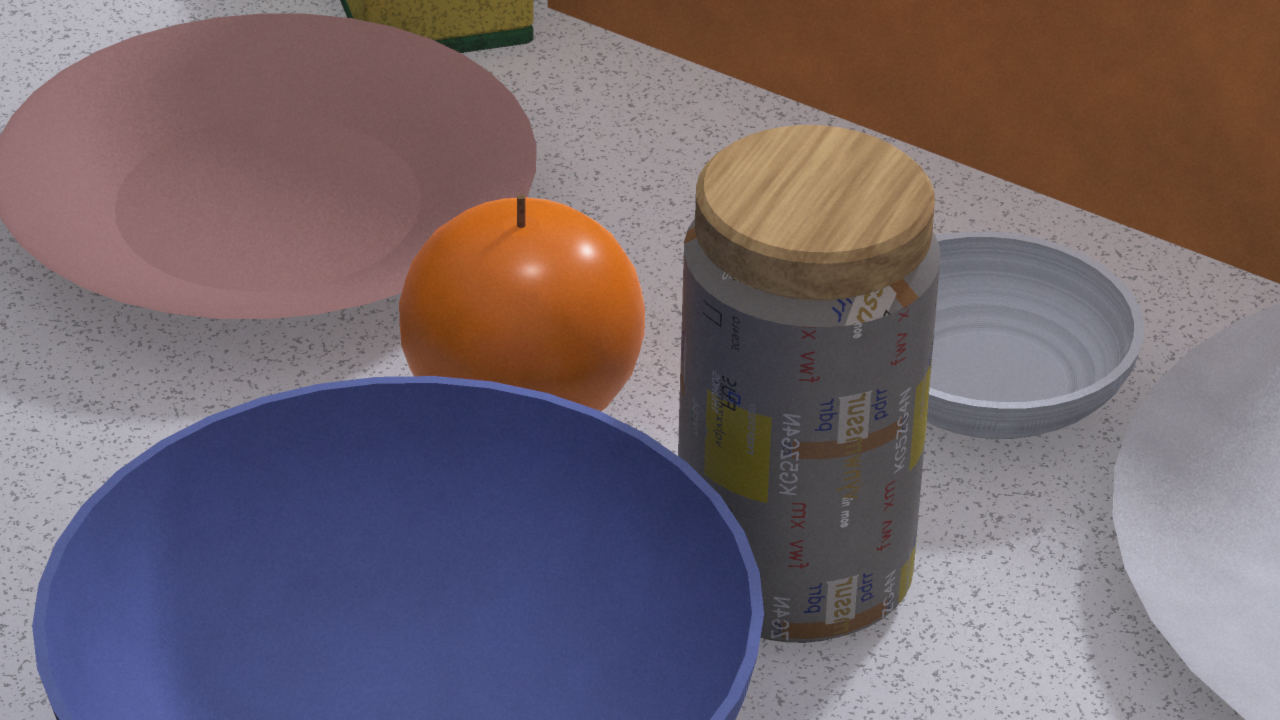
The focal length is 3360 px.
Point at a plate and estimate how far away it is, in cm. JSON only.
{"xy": [257, 163], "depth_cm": 110.2}
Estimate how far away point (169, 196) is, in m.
1.086
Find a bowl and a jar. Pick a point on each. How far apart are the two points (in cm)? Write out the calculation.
Bowl: at (1026, 336), depth ≈ 103.3 cm
Jar: at (812, 366), depth ≈ 86.1 cm
Offset across the image ≈ 7.5 cm
Depth offset = 103.3 - 86.1 = 17.2 cm
Total distance = √(offset across the image² + depth offset²) = √(7.5² + 17.2²) = 18.8 cm
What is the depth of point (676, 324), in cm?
104.2
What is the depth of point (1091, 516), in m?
0.972
